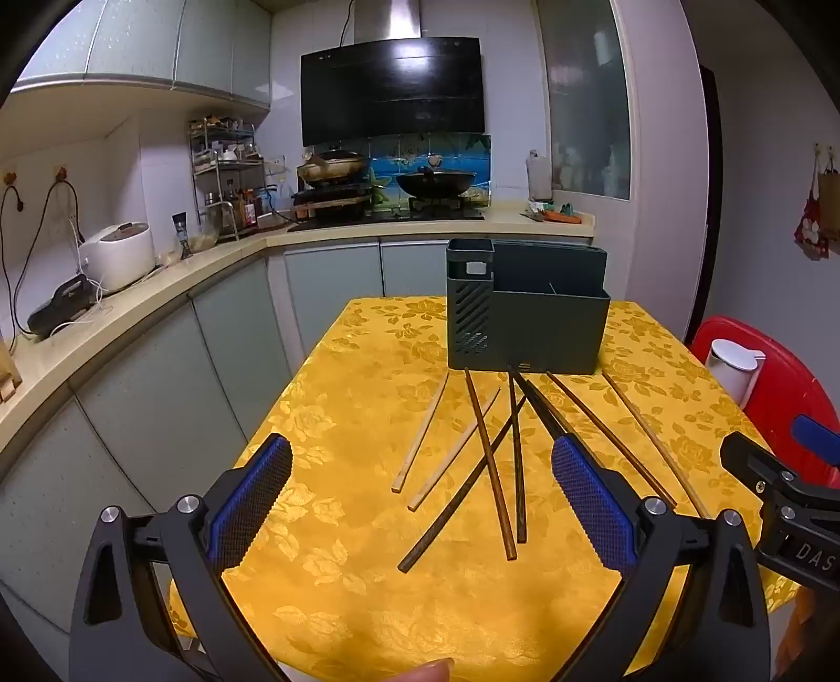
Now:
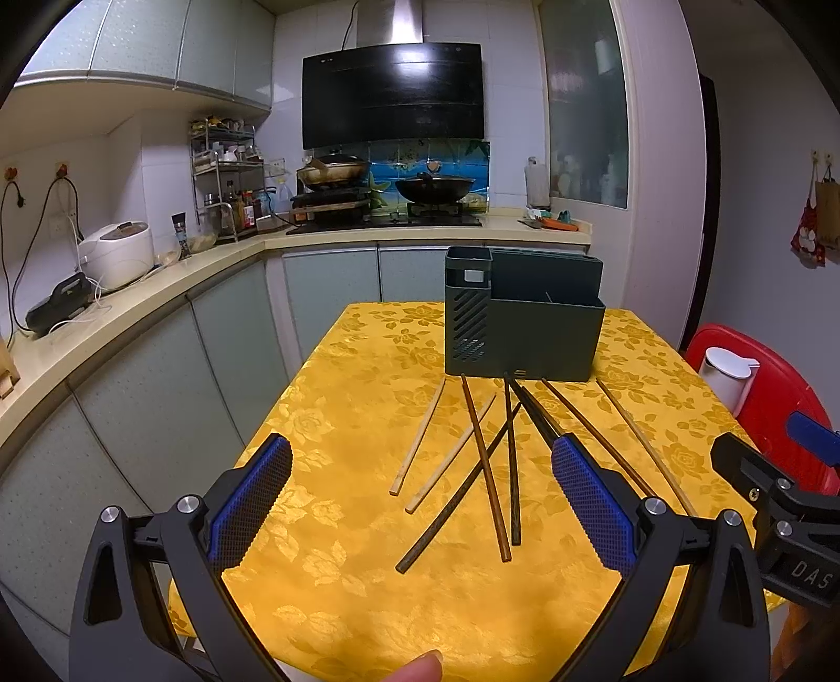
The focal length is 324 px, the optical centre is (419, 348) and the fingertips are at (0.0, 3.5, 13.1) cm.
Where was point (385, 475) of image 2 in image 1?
[387, 472]
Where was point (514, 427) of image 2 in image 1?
[519, 421]
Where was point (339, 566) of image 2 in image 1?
[340, 565]
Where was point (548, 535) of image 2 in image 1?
[553, 531]
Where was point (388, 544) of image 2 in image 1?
[389, 542]
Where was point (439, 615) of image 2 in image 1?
[441, 614]
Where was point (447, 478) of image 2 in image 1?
[450, 474]
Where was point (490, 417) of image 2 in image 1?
[494, 412]
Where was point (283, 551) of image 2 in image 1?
[283, 550]
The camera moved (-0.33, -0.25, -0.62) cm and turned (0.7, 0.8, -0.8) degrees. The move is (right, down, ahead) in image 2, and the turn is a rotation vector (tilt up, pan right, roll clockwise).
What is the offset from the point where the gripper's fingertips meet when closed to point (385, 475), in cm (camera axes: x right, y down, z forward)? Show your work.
Match in image 1: (387, 472)
Lens distortion: small
With the camera's turn undone = (387, 472) rotated by (-0.7, -0.8, 0.8) degrees = (380, 476)
Parallax in x = 380 − 385 = -5 px, too small to triangulate
Depth by eye ≈ 29.2 cm
Right of the camera ≈ -3.2 cm
Down from the camera ≈ 12.2 cm
From the fingertips = (right, down, depth) − fingertips = (-3.2, 12.2, 29.2) − (0.0, 3.5, 13.1) = (-3.2, 8.7, 16.1) cm
Between the fingers? no
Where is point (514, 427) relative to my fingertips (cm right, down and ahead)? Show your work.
Match in image 1: (519, 421)
Lens distortion: small
With the camera's turn undone = (519, 421) rotated by (-0.7, -0.8, 0.8) degrees = (513, 426)
Parallax in x = 513 − 514 = -1 px, too small to triangulate
Depth by eye ≈ 34.6 cm
Right of the camera ≈ 10.7 cm
Down from the camera ≈ 8.9 cm
From the fingertips = (right, down, depth) − fingertips = (10.7, 8.9, 34.6) − (0.0, 3.5, 13.1) = (10.7, 5.4, 21.5) cm
Between the fingers? no
